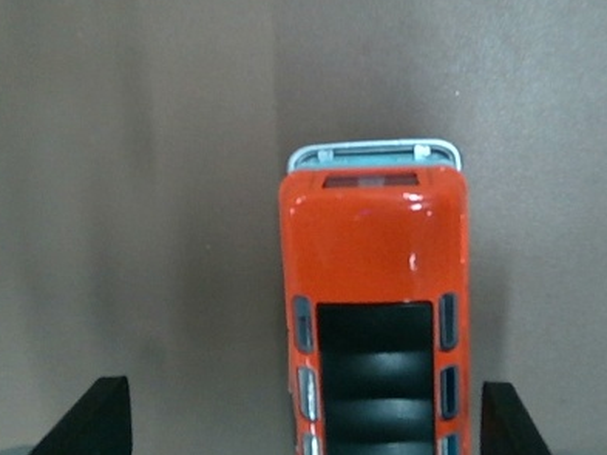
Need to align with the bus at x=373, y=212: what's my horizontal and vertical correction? right: 0.016 m; up: 0.054 m
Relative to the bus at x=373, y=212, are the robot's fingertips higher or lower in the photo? lower
